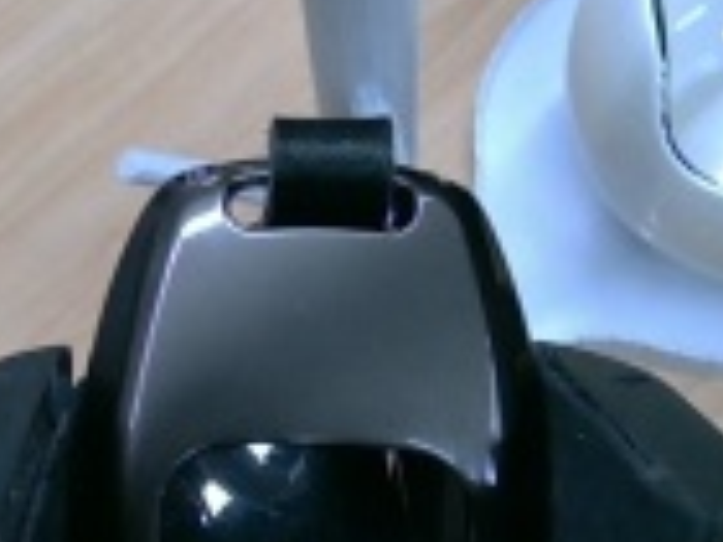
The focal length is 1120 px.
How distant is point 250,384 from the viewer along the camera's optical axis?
0.093m

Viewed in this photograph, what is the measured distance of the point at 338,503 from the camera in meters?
0.090

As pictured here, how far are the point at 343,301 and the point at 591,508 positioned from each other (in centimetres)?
2.7

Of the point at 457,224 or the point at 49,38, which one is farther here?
the point at 49,38

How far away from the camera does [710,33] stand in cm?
40.0

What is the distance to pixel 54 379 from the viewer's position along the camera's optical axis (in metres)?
0.099

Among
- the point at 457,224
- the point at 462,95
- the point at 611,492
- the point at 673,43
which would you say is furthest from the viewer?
the point at 462,95

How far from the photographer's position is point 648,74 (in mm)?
318

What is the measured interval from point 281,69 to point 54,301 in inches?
5.01

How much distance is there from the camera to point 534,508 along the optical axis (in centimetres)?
9.6

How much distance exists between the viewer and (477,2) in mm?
454

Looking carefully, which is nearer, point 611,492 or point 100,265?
point 611,492

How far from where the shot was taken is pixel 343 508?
0.090 m

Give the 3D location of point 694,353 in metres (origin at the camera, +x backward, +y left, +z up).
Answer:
(-0.381, -0.106, -0.028)

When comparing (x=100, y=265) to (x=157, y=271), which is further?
(x=100, y=265)

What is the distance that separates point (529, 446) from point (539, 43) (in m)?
0.352

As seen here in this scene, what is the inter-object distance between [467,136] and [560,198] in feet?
0.147

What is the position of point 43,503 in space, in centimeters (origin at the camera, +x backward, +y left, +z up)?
(-8.3, 2.5, -1.8)

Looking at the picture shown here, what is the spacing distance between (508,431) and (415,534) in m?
0.012

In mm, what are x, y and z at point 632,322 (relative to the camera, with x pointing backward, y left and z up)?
(-386, -87, -18)

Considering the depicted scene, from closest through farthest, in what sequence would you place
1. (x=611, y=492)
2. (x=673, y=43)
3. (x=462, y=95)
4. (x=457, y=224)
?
(x=611, y=492) < (x=457, y=224) < (x=673, y=43) < (x=462, y=95)

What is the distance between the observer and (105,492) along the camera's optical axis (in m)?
0.090
